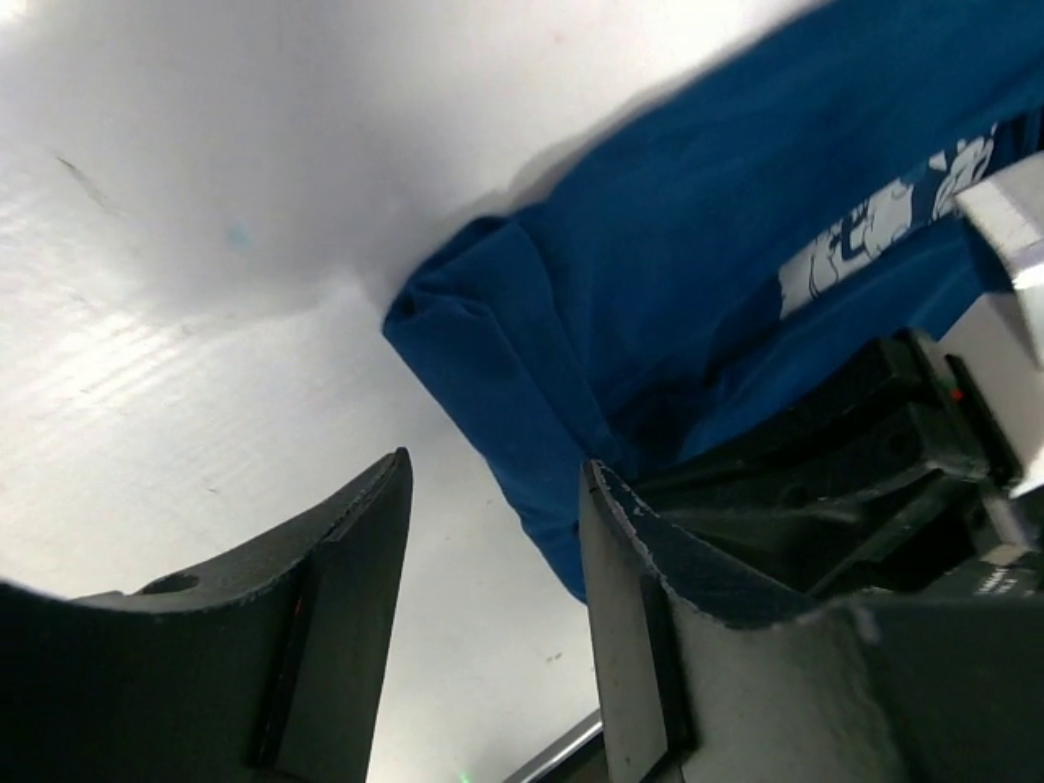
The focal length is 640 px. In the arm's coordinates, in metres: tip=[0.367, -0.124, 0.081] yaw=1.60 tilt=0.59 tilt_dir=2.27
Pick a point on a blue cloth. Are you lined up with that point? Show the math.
Blue cloth: at (622, 325)
Where the gripper would land: (414, 370)
Gap right in the image ~ 0.084 m
Gap up in the image ~ -0.005 m, after correcting for the viewing angle (in raw pixels, the point is above the landing spot)
Image right, in the arm's axes = (cos(yaw), sin(yaw)) = (cos(1.60), sin(1.60)) = (-0.029, 1.000)
Image up, in the arm's axes = (-sin(yaw), cos(yaw)) = (-1.000, -0.029)
Move = gap right * image right + gap up * image up = 0.084 * (-0.029, 1.000) + (-0.005) * (-1.000, -0.029) = (0.003, 0.084) m
New position = tip + move = (0.367, -0.124) + (0.003, 0.084) = (0.370, -0.040) m
Distance to move = sqrt(0.003**2 + 0.084**2) = 0.084 m
Lined up (within 0.02 m)? 0.084 >= 0.02, so no
